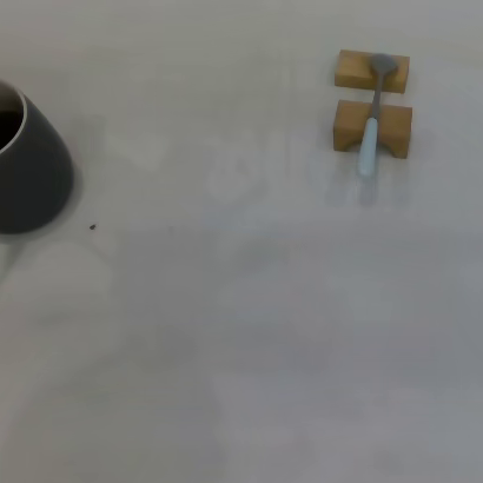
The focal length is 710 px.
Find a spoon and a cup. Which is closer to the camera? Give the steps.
Spoon: at (371, 124), depth: about 57.0 cm
Cup: at (18, 171), depth: about 50.7 cm
Compare the depths: 50.7 < 57.0
Answer: cup
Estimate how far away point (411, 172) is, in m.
0.581
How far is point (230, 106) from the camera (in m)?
0.613
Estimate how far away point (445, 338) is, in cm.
51.0
